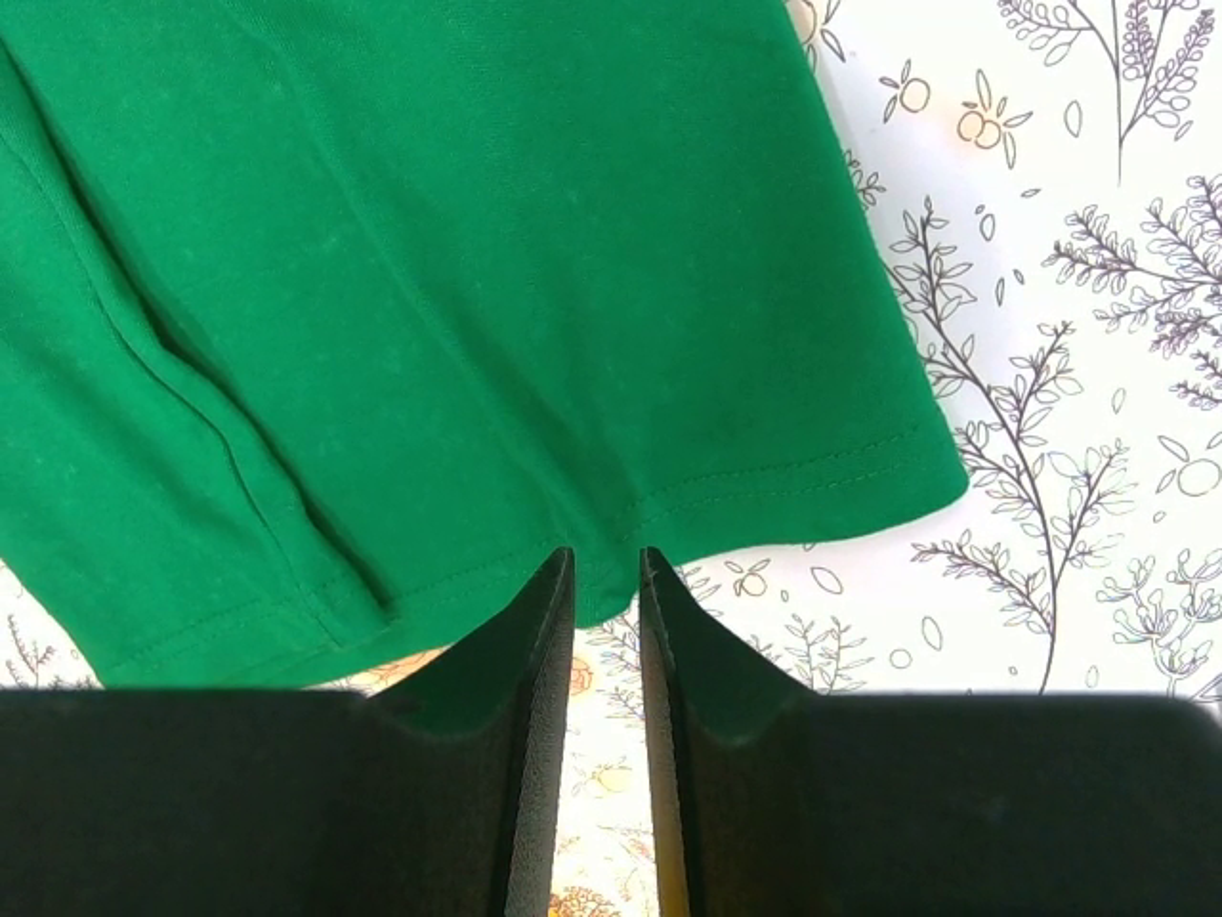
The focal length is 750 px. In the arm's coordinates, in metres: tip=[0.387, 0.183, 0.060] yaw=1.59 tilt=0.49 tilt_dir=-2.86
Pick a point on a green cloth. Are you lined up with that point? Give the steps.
Green cloth: at (396, 297)
Where the gripper would land: (624, 499)
Error right in the picture ~ -0.056 m
Error up in the picture ~ 0.044 m
Picture right, in the arm's axes = (cos(yaw), sin(yaw)) = (cos(1.59), sin(1.59)) = (-0.019, 1.000)
Picture up, in the arm's axes = (-sin(yaw), cos(yaw)) = (-1.000, -0.019)
Move = error right * picture right + error up * picture up = -0.056 * (-0.019, 1.000) + 0.044 * (-1.000, -0.019) = (-0.043, -0.057) m
Target = tip + move = (0.387, 0.183) + (-0.043, -0.057) = (0.344, 0.126) m
Length of the move = sqrt((-0.043)**2 + (-0.057)**2) = 0.071 m
Lined up (within 0.02 m)? 0.071 >= 0.02, so no
